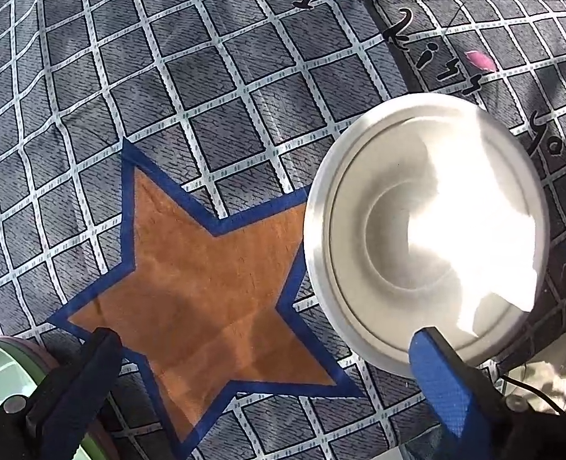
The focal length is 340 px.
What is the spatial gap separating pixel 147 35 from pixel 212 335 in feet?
0.645

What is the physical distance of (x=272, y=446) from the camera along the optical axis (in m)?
0.182

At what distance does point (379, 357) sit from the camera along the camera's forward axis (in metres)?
0.140

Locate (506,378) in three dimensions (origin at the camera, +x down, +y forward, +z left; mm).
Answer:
(101, 184, -155)

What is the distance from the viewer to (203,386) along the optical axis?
184mm

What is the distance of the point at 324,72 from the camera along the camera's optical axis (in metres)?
0.192

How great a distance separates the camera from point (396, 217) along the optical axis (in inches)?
7.24

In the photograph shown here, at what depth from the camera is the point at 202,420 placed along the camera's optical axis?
18.2 cm

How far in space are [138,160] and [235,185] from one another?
6.1 centimetres

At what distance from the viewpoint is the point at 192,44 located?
0.190m

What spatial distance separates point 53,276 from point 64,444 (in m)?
0.155

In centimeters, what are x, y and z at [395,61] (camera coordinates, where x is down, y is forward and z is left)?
(-10.2, 18.3, -6.9)

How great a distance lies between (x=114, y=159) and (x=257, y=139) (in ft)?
0.286

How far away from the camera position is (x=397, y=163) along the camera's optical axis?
0.552 feet
